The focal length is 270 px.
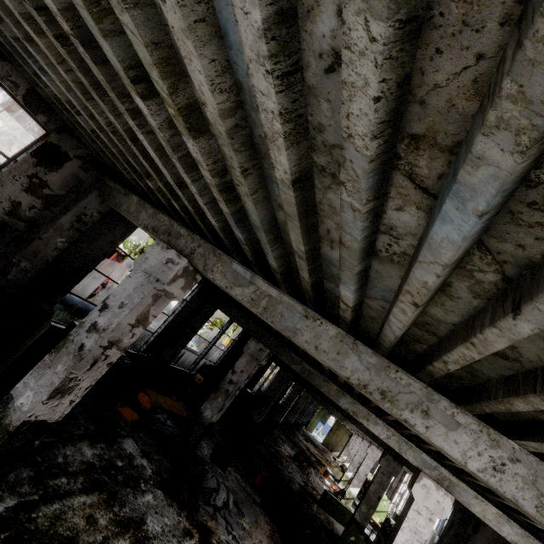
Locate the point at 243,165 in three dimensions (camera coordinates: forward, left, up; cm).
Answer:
(212, 22, 83)

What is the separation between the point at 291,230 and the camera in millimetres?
2387

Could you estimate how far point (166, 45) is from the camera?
69.4 inches

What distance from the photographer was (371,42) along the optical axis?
90 cm

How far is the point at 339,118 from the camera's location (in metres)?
1.40

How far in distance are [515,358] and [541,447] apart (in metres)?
1.31

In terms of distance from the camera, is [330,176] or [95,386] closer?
[330,176]

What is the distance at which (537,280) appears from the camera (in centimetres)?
128

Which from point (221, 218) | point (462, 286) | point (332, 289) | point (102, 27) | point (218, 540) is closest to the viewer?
point (462, 286)

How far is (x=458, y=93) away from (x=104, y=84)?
9.76ft

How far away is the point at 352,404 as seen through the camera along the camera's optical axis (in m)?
8.09

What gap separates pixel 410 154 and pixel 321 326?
7.66 feet

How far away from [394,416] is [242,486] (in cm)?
860

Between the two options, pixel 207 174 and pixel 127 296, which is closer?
pixel 207 174

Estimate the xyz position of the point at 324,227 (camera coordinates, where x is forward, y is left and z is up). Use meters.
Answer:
(2.32, -0.45, 0.38)

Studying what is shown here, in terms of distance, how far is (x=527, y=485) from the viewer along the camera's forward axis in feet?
7.66

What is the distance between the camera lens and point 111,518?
14.9ft

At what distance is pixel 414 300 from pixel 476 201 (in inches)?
40.6

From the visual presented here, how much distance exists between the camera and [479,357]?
200 centimetres

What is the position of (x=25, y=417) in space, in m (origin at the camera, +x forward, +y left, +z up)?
(3.51, 3.18, -1.88)

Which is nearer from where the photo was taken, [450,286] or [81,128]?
[450,286]

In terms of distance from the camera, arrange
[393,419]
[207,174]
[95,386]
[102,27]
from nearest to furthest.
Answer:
1. [102,27]
2. [207,174]
3. [393,419]
4. [95,386]

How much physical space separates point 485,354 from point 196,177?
10.2 feet
